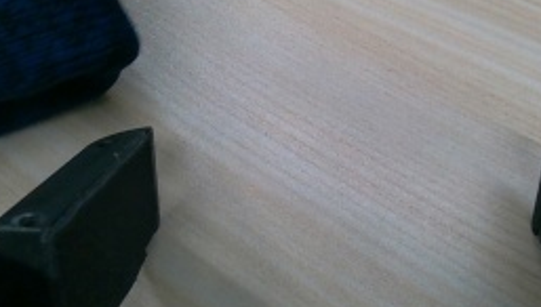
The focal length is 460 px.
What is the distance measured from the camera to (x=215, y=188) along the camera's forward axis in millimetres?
109

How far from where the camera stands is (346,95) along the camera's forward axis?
0.383 ft

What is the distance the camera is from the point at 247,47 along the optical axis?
0.124m

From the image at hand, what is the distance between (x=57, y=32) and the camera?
0.104 meters

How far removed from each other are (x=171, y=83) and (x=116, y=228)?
0.057 metres

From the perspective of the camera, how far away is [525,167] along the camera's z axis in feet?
0.349

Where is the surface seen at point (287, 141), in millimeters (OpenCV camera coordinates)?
(4, -3, 112)

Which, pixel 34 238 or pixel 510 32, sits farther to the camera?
pixel 510 32

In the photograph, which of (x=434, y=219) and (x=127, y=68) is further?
(x=127, y=68)

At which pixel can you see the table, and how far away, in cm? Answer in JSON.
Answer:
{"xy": [445, 24], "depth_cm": 12.4}

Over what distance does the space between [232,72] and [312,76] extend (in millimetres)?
21

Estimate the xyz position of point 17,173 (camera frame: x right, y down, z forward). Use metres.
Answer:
(-0.060, 0.005, 0.113)

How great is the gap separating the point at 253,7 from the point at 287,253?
0.070m

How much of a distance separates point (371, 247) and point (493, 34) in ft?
0.231

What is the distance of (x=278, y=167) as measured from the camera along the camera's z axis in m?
0.110

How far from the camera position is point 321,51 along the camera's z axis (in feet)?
0.402

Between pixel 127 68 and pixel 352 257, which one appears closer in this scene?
pixel 352 257

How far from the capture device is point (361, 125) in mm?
113
